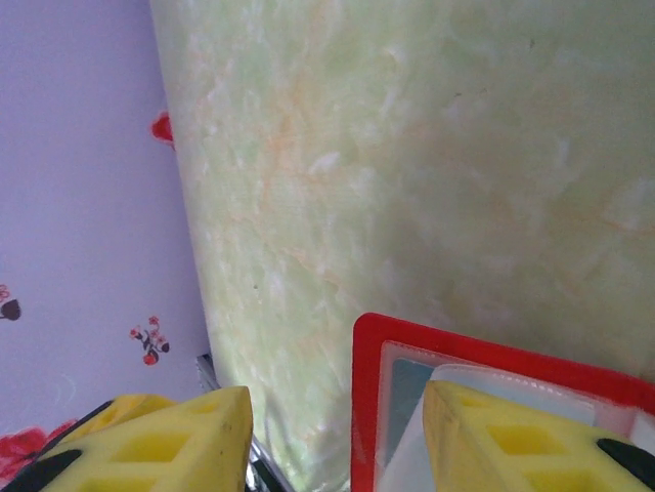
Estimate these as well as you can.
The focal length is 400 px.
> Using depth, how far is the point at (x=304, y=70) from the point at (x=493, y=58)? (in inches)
4 inches
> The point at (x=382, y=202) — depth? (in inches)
6 inches
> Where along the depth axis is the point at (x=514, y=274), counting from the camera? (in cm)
12 centimetres
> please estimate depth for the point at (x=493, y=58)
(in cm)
11 centimetres
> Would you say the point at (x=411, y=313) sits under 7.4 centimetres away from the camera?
no
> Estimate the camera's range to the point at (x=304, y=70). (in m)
0.19 metres
